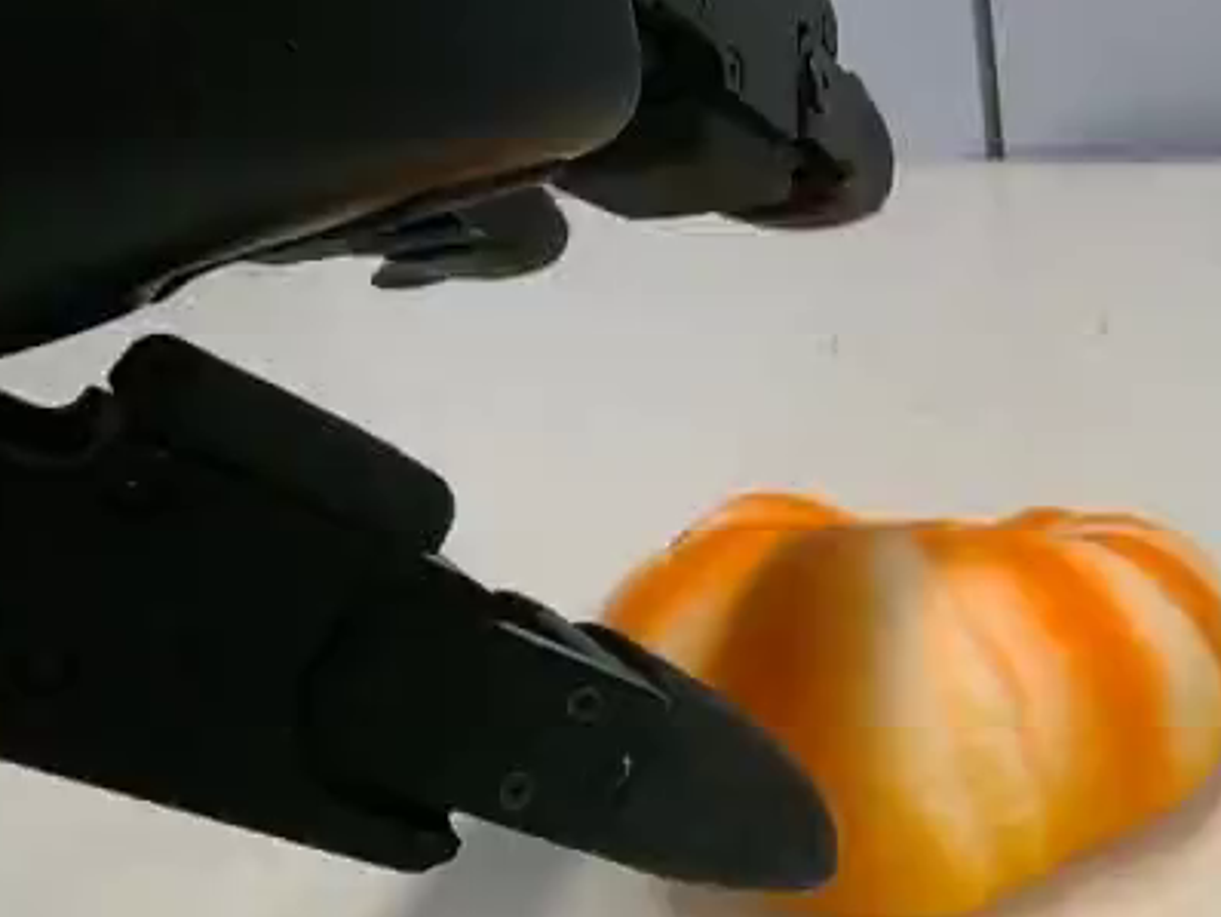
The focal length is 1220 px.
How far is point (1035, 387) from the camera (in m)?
0.337
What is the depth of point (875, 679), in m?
0.175
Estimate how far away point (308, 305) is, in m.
0.548
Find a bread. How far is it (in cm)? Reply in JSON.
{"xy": [952, 688], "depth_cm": 17.3}
